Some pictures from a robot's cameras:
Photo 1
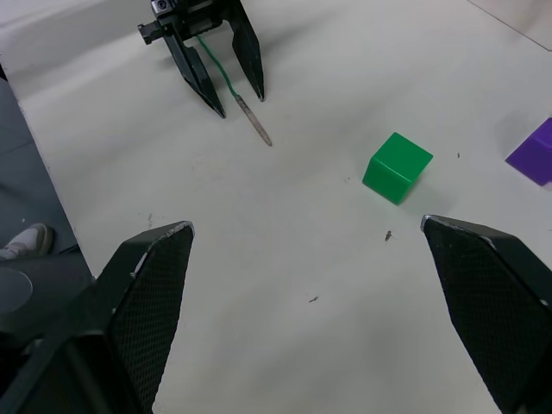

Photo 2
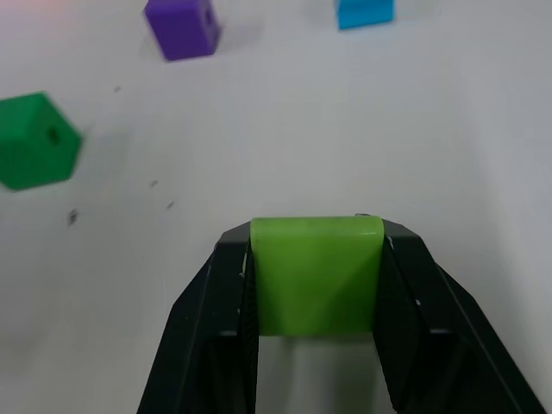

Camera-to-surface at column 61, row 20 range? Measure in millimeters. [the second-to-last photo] 329
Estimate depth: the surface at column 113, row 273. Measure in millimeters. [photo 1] 65
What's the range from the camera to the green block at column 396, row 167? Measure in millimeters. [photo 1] 203
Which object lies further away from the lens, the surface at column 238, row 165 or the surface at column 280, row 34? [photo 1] surface at column 280, row 34
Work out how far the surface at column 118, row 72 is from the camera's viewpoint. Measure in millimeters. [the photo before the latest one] 289
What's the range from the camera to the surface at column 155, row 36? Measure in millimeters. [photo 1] 256
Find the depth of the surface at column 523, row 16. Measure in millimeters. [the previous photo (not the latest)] 302
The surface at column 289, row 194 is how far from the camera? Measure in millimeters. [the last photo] 124
